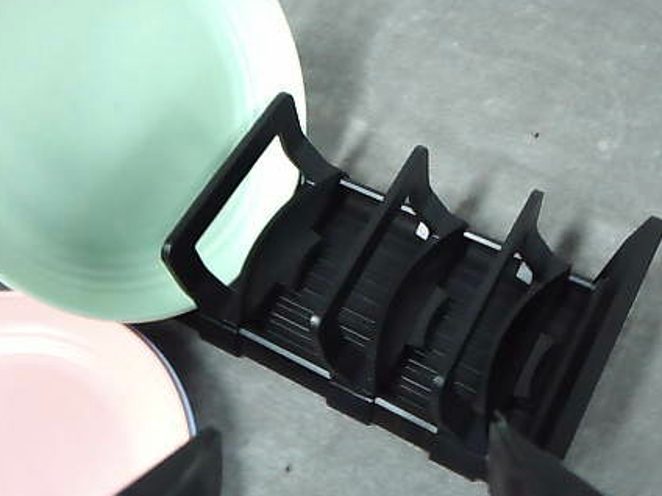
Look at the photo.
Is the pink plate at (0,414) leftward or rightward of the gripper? left
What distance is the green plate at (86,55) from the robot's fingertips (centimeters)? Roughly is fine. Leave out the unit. 27
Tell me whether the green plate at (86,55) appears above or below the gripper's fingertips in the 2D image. above
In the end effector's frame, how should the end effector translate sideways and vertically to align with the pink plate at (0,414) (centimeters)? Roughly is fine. left 17, then down 12
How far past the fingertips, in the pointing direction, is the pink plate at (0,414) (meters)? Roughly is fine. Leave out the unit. 0.20
